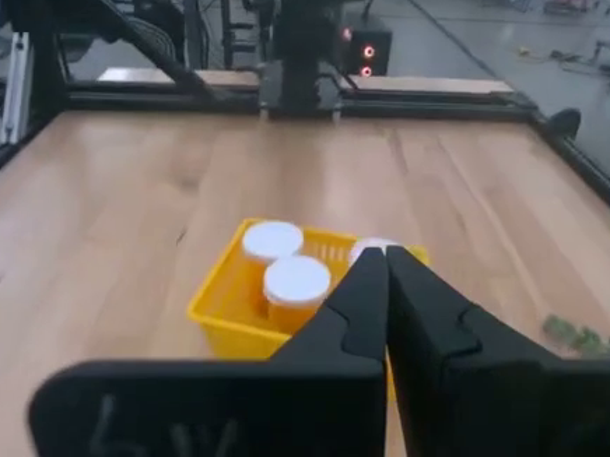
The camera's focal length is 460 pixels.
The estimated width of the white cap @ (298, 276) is 43 mm.
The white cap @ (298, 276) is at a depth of 315 mm.
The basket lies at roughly 292 mm from the camera.
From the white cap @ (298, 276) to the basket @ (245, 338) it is 54 mm.
